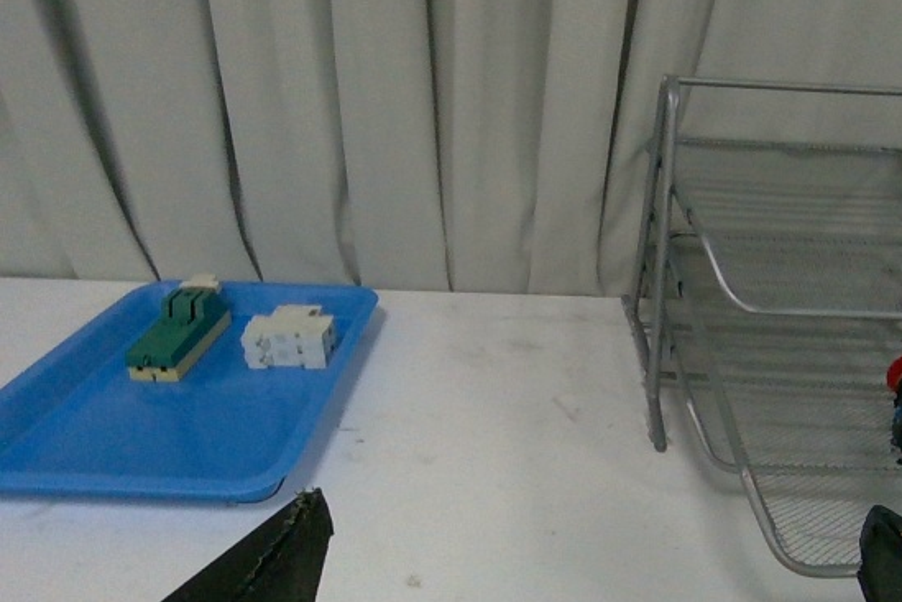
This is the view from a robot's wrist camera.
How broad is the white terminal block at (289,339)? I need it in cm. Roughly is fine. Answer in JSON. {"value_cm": 9}
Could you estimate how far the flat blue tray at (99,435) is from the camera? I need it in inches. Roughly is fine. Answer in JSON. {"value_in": 21}
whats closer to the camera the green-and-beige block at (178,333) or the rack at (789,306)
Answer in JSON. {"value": "rack"}
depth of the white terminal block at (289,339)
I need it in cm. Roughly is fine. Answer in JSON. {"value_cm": 62}
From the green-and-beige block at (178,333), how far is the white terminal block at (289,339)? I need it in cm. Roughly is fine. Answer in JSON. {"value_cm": 12}
